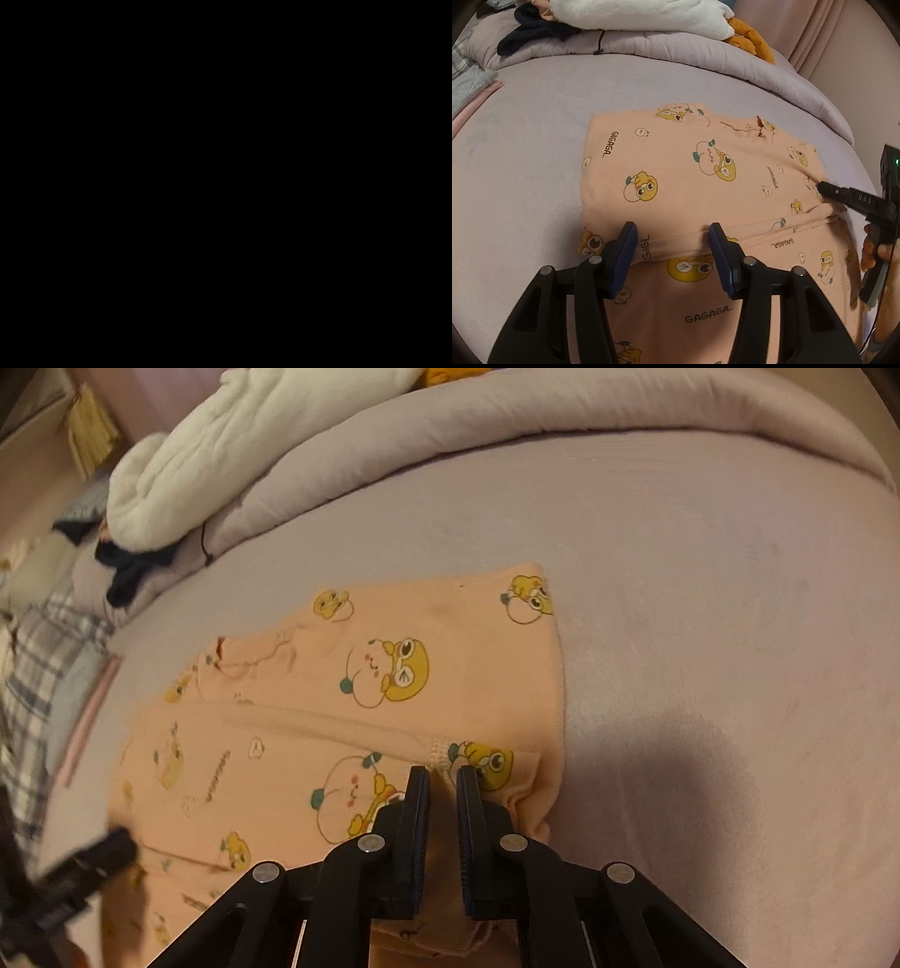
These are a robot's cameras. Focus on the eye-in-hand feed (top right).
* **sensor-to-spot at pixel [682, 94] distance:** 253 mm.
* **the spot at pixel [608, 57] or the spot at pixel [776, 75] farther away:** The spot at pixel [776, 75].
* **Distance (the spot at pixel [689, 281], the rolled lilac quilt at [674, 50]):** 420 mm.
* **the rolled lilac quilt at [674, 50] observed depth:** 319 mm.
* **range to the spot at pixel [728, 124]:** 215 mm.
